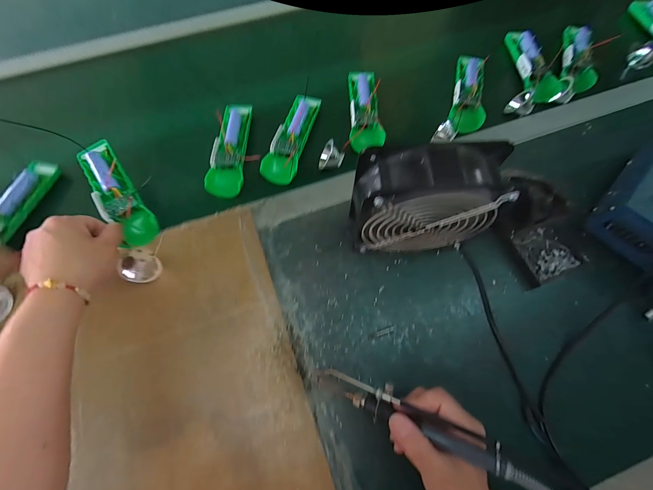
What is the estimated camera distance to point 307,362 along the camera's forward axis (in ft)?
1.092

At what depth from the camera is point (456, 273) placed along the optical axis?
0.368 m

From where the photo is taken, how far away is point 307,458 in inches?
11.56

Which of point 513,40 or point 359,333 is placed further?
point 513,40

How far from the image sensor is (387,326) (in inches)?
13.68

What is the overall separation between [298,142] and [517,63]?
350 millimetres

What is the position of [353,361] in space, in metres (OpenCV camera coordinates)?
(0.031, 0.133, 0.335)

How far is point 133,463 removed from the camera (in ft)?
0.953

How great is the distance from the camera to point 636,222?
30.5 cm

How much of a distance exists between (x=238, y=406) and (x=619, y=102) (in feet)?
2.095

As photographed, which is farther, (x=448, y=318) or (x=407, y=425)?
(x=448, y=318)

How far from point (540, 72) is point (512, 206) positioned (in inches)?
9.08

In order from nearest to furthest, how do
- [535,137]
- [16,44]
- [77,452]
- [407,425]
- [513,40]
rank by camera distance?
[407,425], [77,452], [535,137], [513,40], [16,44]

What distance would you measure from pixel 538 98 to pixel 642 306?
30.5 cm

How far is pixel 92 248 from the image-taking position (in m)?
0.285

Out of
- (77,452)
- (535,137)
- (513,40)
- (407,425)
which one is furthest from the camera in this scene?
(513,40)

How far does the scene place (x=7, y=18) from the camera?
1.957 feet

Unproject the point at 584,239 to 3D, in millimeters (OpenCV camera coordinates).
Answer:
(311, -7, 351)

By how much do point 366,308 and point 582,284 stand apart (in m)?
0.248

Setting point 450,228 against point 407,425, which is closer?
point 407,425

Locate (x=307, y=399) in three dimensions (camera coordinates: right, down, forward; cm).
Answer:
(-2.0, 16.7, 31.6)

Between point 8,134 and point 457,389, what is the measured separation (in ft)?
3.076

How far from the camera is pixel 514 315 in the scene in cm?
34.3
